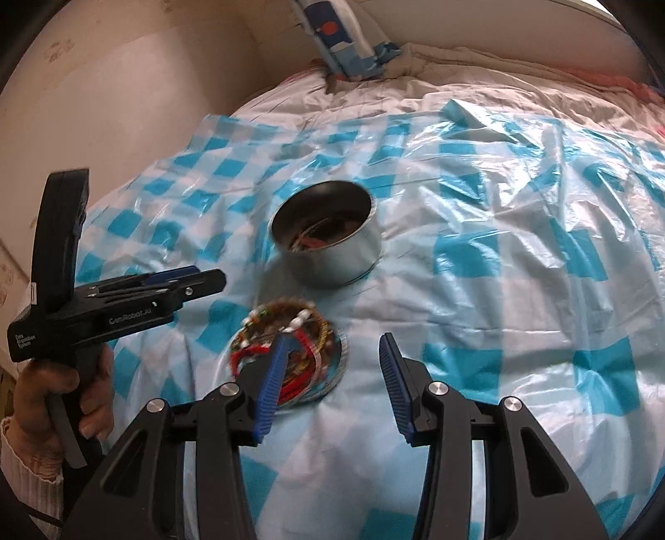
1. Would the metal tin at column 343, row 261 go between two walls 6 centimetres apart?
No
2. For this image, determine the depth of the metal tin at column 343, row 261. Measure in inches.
7.9 inches.
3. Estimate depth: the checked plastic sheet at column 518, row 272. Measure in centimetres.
That's 15.6 centimetres.
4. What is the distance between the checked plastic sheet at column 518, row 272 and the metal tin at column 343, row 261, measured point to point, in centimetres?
Looks like 13.9 centimetres.
